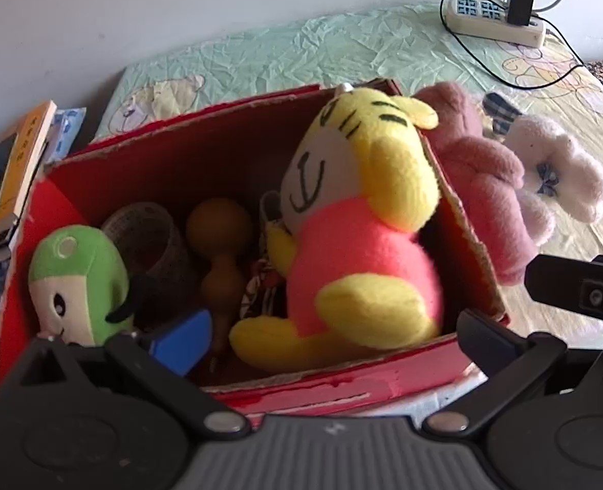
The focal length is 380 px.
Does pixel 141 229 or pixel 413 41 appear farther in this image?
pixel 413 41

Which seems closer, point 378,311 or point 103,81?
point 378,311

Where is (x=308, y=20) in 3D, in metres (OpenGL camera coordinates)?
(0.004, 0.383, -0.573)

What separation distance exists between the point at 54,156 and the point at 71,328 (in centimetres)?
43.0

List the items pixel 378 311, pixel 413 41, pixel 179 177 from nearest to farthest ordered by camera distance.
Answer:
pixel 378 311
pixel 179 177
pixel 413 41

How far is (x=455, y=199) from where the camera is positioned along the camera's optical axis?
18.6 centimetres

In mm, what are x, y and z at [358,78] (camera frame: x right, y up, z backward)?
(71, 217, -462)

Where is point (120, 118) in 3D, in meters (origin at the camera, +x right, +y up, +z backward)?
(-0.271, 0.179, -0.495)

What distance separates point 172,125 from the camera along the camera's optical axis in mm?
256

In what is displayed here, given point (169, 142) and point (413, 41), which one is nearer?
point (169, 142)

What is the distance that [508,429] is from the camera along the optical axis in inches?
2.12

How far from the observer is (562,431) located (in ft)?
0.162

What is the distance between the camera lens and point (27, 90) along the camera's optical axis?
1.884 ft

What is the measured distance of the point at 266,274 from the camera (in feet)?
0.905

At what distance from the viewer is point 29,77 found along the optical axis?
1.815ft

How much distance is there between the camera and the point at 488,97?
1.084 feet

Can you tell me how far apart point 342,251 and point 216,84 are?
41.5cm

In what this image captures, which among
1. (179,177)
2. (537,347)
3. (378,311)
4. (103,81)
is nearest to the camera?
(537,347)

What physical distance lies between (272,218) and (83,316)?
161mm

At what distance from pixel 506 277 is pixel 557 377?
156 mm

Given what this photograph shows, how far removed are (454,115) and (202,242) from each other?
0.689 ft

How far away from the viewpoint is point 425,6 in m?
0.556

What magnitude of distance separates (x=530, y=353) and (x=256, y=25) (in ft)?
2.161
